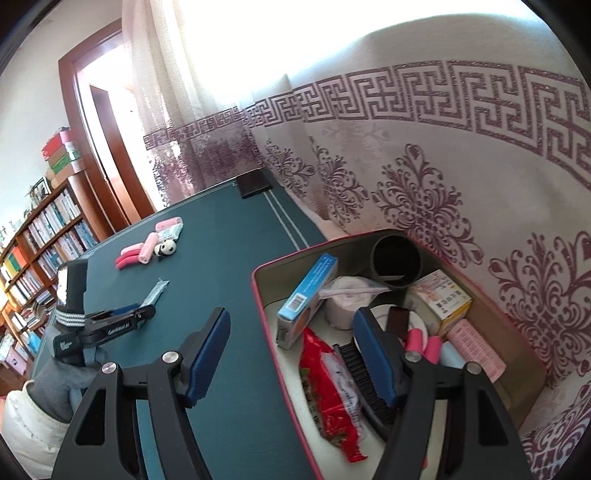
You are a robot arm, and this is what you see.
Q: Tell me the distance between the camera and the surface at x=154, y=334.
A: Roughly 10.1 inches
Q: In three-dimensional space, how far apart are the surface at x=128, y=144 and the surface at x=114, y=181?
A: Roughly 45.8 inches
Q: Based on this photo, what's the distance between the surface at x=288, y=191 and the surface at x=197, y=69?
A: Roughly 18.8 inches
